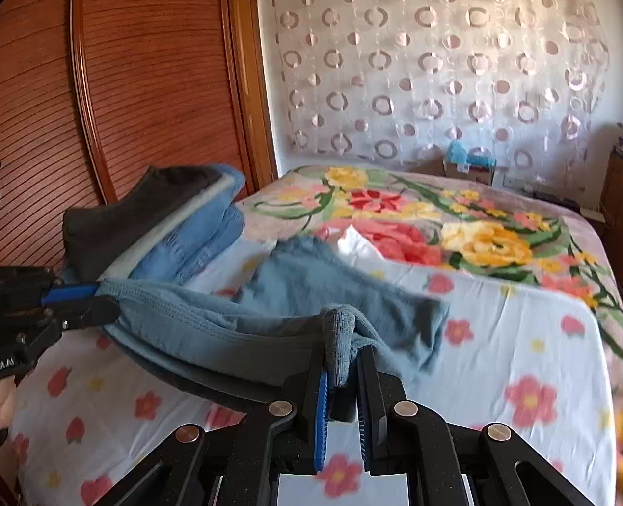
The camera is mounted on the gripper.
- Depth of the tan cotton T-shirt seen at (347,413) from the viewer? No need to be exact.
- I don't see a tan cotton T-shirt.
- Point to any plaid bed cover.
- No plaid bed cover in view, so I can't say.
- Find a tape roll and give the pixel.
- I don't see the tape roll anywhere in the frame.
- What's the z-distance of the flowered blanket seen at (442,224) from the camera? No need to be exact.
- I'd estimate 102 centimeters.
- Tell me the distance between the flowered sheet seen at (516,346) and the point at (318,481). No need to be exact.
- Somewhere around 24 centimeters.
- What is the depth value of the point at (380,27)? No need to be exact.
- I'd estimate 161 centimeters.
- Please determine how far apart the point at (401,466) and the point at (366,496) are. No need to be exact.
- The distance is about 18 centimeters.
